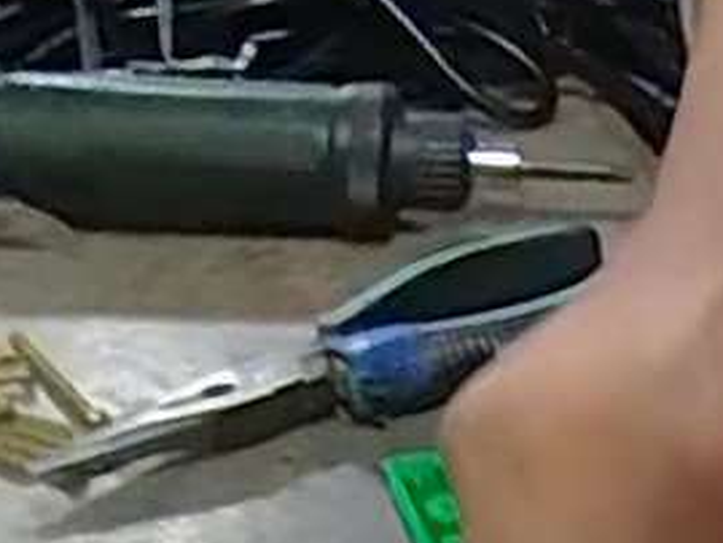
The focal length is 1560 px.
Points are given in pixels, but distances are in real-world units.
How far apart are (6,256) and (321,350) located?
13.6 cm

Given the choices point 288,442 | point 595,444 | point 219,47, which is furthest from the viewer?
point 219,47

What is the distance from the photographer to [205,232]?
1.509 feet

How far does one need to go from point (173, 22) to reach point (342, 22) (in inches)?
2.35

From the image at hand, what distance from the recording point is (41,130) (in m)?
0.46

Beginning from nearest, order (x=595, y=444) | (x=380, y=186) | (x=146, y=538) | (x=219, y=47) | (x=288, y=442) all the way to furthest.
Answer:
(x=595, y=444) → (x=146, y=538) → (x=288, y=442) → (x=380, y=186) → (x=219, y=47)

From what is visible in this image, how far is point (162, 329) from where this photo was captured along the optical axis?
40.8 cm

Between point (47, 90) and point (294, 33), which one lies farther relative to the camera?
point (294, 33)

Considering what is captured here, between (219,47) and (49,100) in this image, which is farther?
(219,47)

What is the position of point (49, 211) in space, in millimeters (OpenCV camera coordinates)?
(-90, -17, 453)

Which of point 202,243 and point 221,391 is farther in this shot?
point 202,243

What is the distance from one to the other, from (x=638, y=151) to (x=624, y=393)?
358mm

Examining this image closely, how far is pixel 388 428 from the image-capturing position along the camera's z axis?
0.35 meters

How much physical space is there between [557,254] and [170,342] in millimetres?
102

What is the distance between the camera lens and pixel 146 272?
447 mm

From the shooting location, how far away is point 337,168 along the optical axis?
442 mm

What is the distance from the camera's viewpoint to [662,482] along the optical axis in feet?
0.55

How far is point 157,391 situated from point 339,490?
0.07 metres

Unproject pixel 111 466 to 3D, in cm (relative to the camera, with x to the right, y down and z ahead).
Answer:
(-5.5, 4.3, 34.4)

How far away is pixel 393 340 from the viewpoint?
1.184 ft

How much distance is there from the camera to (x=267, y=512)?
32.8 centimetres

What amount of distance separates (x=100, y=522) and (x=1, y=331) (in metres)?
0.09

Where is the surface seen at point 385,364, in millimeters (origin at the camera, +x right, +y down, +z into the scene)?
(6, 21, 357)
